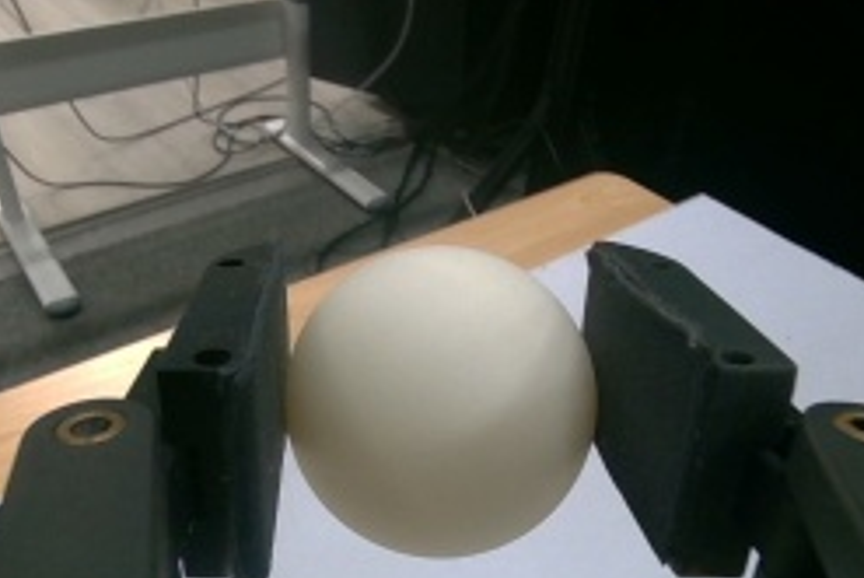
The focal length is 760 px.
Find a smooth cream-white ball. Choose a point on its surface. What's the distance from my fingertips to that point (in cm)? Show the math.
Where the fingertips would meet: pixel (421, 338), depth ≈ 10.8 cm
Smooth cream-white ball: pixel (438, 397), depth ≈ 10.1 cm
Forward = object depth − fingertip depth = 10.1 − 10.8 = -0.7 cm
Right of the fingertips ≈ 0.2 cm
Down from the fingertips ≈ 0.8 cm
Distance = √(forward² + right² + down²) = √((-0.7)² + 0.2² + 0.8²) = 1.1 cm
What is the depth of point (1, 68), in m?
1.54
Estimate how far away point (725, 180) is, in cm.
144.8
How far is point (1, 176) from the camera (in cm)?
168.3
